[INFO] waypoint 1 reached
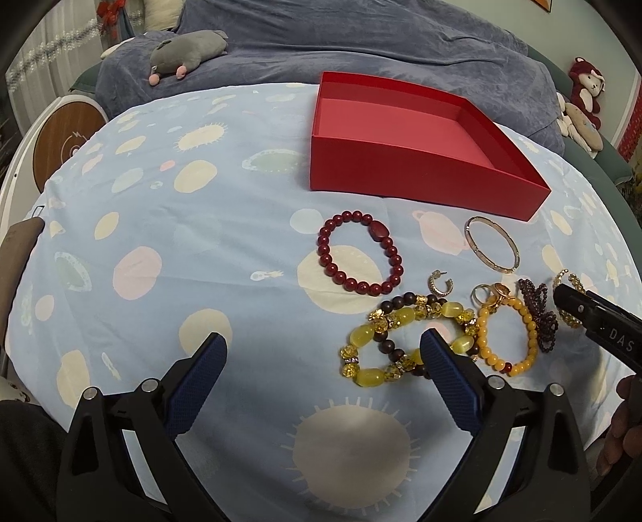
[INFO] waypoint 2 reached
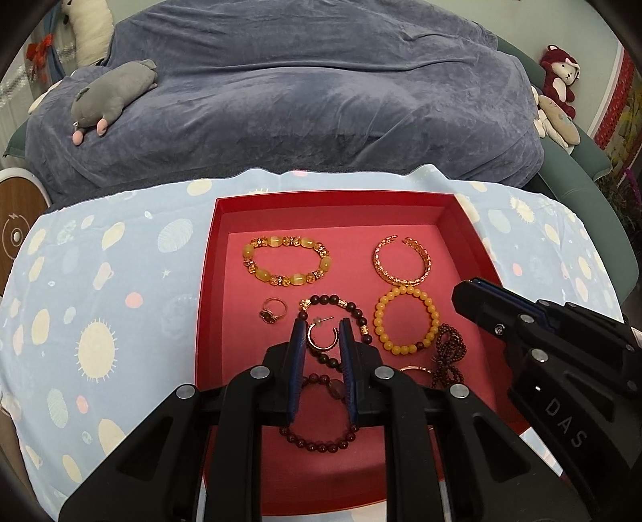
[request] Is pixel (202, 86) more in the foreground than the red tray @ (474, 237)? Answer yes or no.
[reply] No
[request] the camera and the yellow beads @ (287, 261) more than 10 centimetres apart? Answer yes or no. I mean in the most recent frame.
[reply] Yes
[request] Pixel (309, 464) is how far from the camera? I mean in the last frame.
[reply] 13.3 centimetres
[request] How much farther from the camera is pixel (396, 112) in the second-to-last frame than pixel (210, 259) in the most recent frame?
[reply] 13.8 centimetres
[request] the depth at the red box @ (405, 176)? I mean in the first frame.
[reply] 17.7 centimetres
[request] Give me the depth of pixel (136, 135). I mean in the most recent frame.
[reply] 53.0 centimetres
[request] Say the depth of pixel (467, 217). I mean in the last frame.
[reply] 21.6 centimetres
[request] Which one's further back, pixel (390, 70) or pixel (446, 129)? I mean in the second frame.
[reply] Pixel (390, 70)
